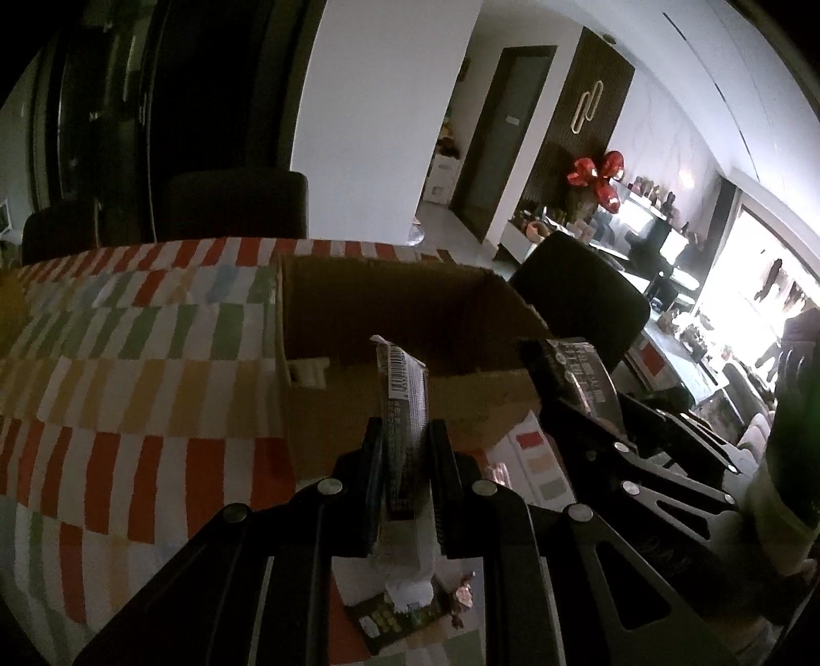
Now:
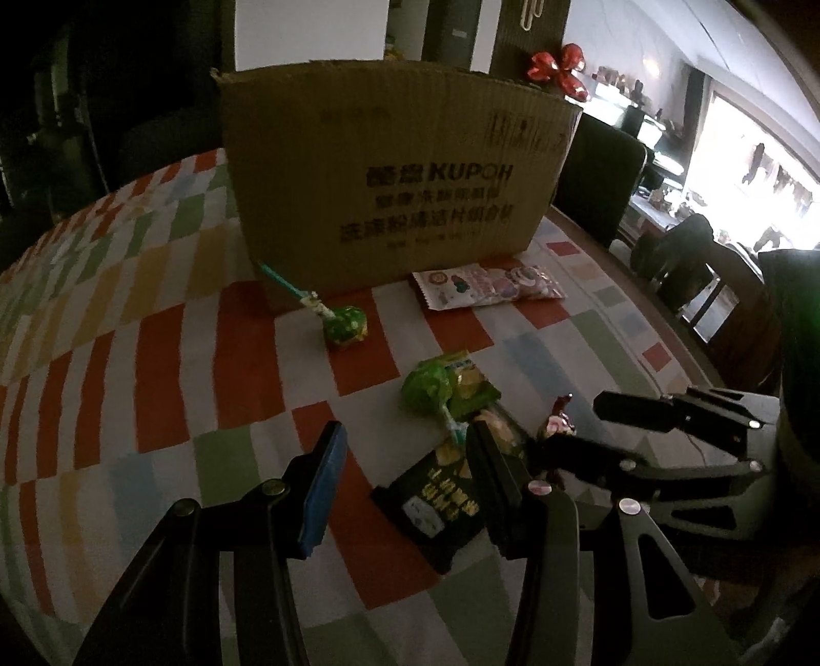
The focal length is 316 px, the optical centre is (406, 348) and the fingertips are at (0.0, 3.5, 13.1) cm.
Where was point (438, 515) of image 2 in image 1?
[377, 628]
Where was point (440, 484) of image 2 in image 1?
[382, 612]
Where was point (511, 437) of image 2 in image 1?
[432, 591]
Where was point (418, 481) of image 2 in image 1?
[371, 608]
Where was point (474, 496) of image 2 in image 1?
[400, 622]
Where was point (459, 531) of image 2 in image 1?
[388, 637]
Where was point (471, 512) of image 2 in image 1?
[396, 629]
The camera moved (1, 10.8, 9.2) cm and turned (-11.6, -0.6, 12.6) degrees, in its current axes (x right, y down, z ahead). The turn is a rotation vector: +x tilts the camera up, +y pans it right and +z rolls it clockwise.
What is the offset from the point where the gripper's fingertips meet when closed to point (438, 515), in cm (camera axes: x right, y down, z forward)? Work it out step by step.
Same point in image 1: (377, 628)
Lens distortion: too large to triangulate
Depth by eye ≈ 12.7 cm
Right of the camera ≈ 1.4 cm
Down from the camera ≈ 7.5 cm
From the fingertips = (right, down, depth) - fingertips = (1.4, 7.5, 12.7) - (0.0, 3.5, 13.1) = (1.4, 4.0, -0.4) cm
Between the fingers? no
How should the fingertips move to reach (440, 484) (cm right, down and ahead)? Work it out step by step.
Same point in image 1: (382, 612)
Lens distortion: too large to triangulate
Depth by eye ≈ 13.7 cm
Right of the camera ≈ 1.6 cm
Down from the camera ≈ 6.3 cm
From the fingertips = (right, down, depth) - fingertips = (1.6, 6.3, 13.7) - (0.0, 3.5, 13.1) = (1.6, 2.8, 0.6) cm
Between the fingers? no
